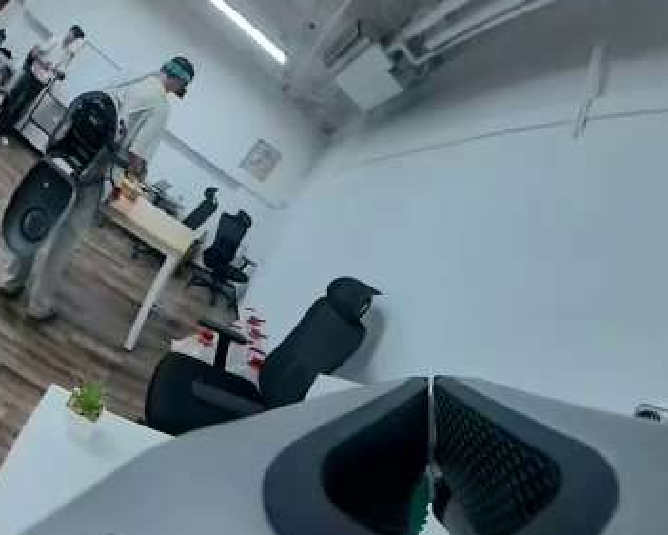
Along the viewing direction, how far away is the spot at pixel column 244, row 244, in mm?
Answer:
Around 4746 millimetres.
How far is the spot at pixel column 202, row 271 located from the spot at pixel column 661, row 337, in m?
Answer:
Somewhere around 4.815 metres.
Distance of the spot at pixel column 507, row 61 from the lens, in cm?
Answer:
Looks like 146.6 centimetres.
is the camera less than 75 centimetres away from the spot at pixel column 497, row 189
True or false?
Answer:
False.
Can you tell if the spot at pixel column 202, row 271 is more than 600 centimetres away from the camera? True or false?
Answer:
False.
